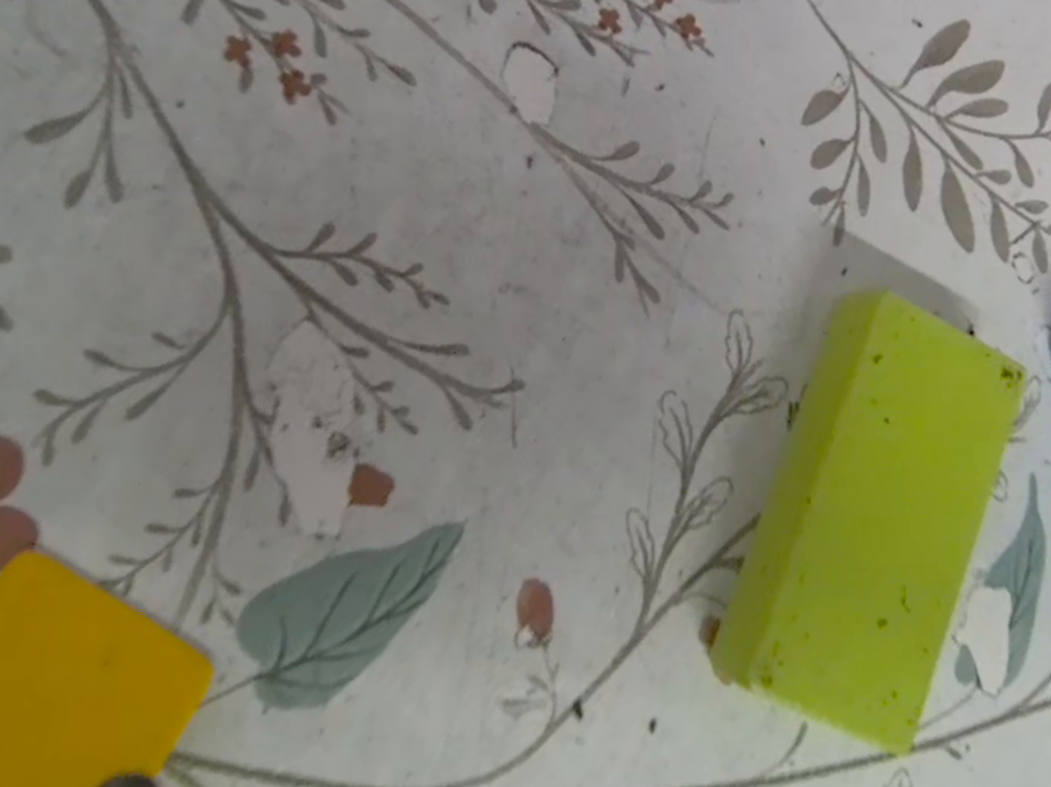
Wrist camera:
the lime-green wood block span across (cm) ... 3.2
distance from camera to the lime-green wood block (cm) ... 15.5
